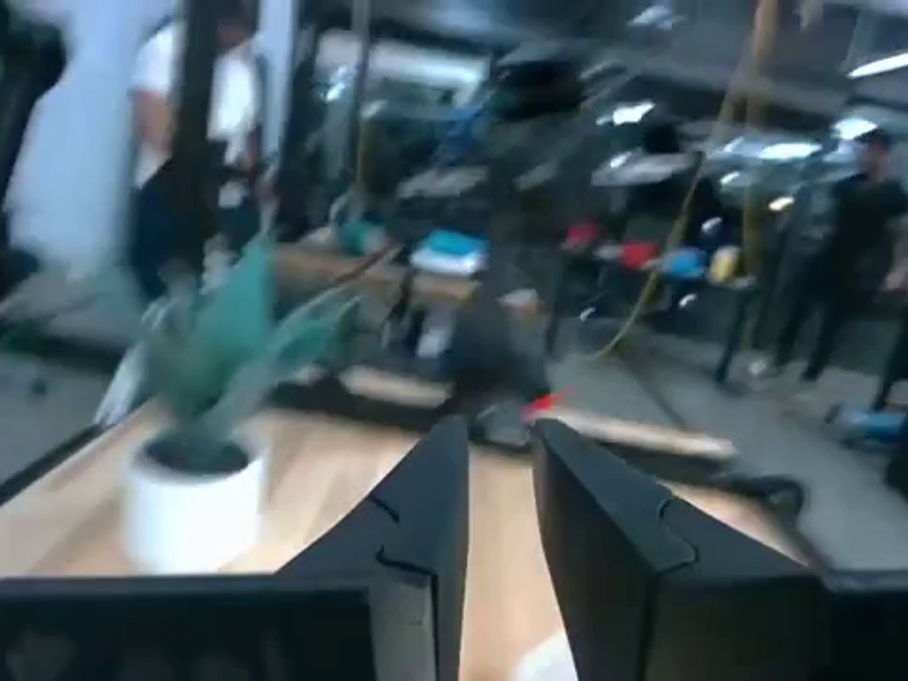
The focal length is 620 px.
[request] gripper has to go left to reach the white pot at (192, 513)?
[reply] Yes.
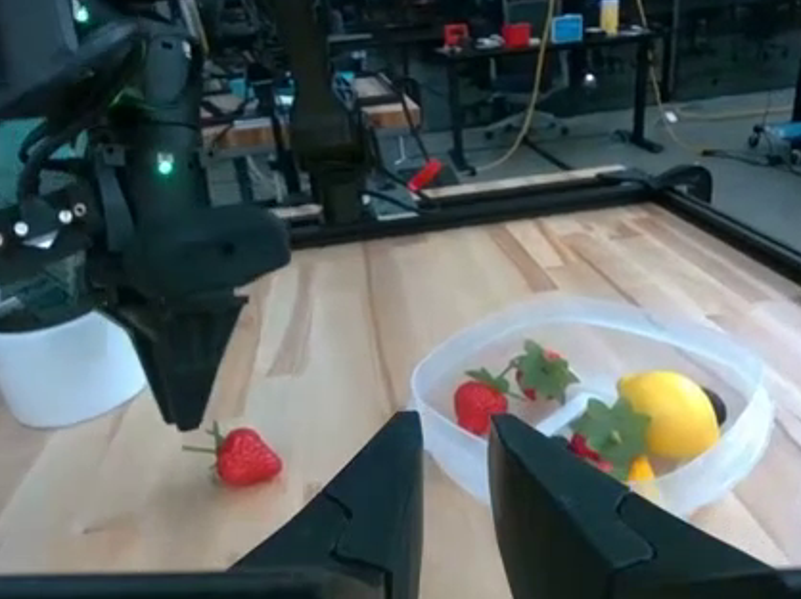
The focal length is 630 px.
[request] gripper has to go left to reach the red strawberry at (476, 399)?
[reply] No.
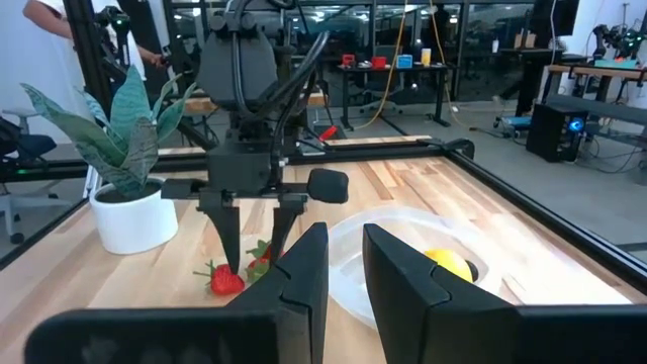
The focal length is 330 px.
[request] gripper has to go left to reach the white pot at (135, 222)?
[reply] Yes.
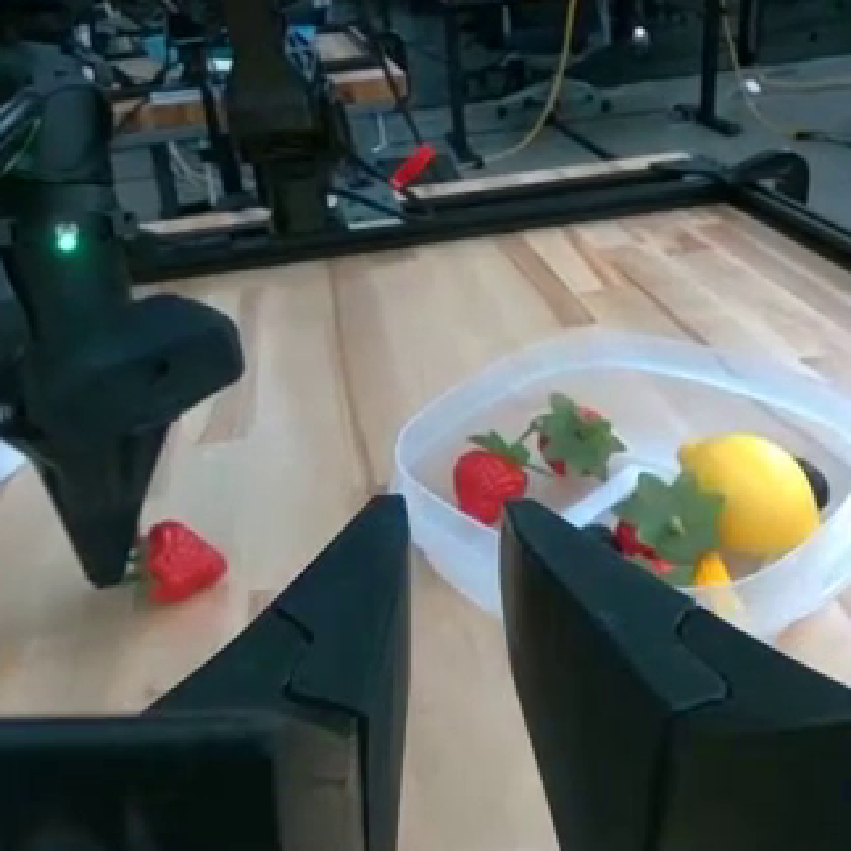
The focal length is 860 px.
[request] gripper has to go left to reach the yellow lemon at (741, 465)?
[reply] No.
